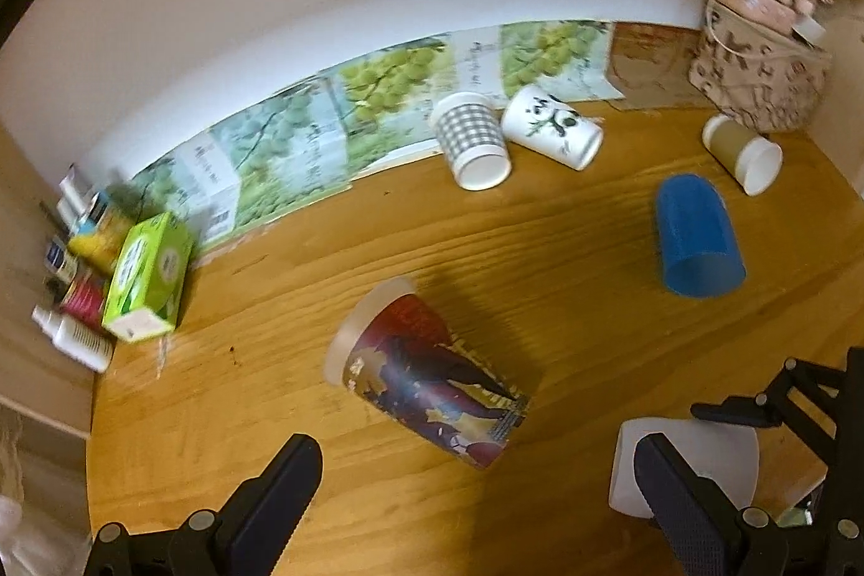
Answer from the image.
In top-left-origin pixel coordinates, would checking whether the y of the blue plastic cup at (699, 253) exceeds the y of the patterned cup at (465, 124) return true?
=> yes
If the blue plastic cup at (699, 253) were knocked straight sideways toward the closer of the photo's left and right edges, which edge would it head for, left or right?
=> right
Is a rightward move in the image the correct choice for getting from the blue plastic cup at (699, 253) to the red printed cup at (396, 354)?
=> no
Suppose a sound pulse were emitted from the camera. Which would it hit later, the patterned cup at (465, 124) or the red printed cup at (396, 354)?
=> the patterned cup
Suppose the lens is sharp at the distance of the red printed cup at (396, 354). Is the patterned cup at (465, 124) blurry from being behind the focus or in front of the focus?
=> behind the focus
